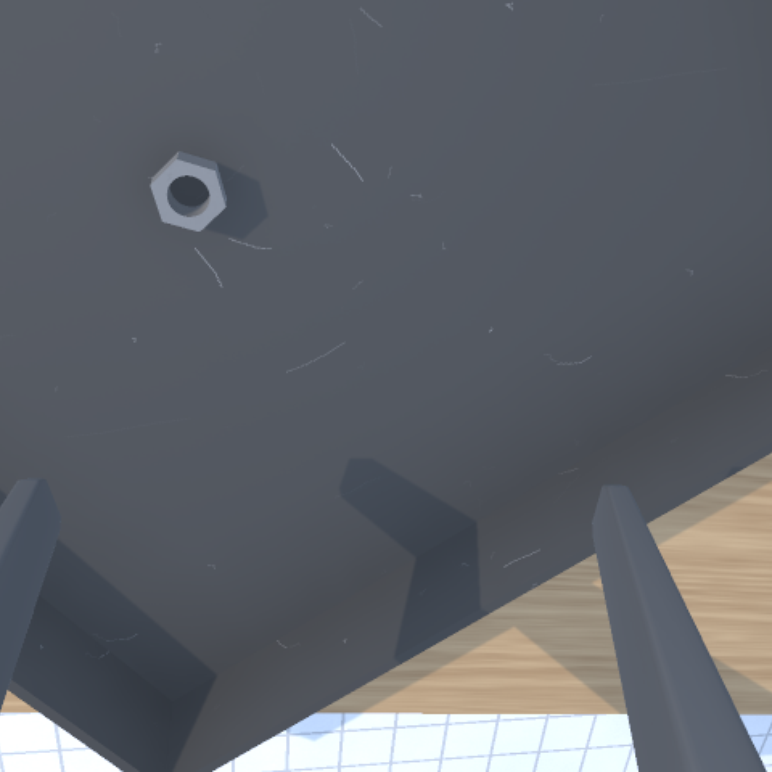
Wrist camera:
Robot, is the tray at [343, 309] under 130 mm from your finger tips? True or false?
True.
Relative to the gripper, how far over to the left or right is the nut in millimeters? Use a full sentence.
The horizontal offset in the image from the tool tip to the nut is 29 mm to the left.
In a straight line, how far is point [317, 592] from the fingertips in millimeters? Use a full sentence.
Distance from the claw tips to point [317, 592] is estimated at 90 mm.
Do you need to move left to be aligned with point [129, 576]? True or false?
True.
how much further forward from fingertips to the nut
(in millimeters) Use a full sentence.
The forward distance from the fingertips along the approach axis to the nut is 54 mm.
Along the direction of approach, how far does point [129, 576] lie ahead of the tips in millimeters? Use a full sentence.
The approach-axis offset between the TCP and point [129, 576] is 32 mm.
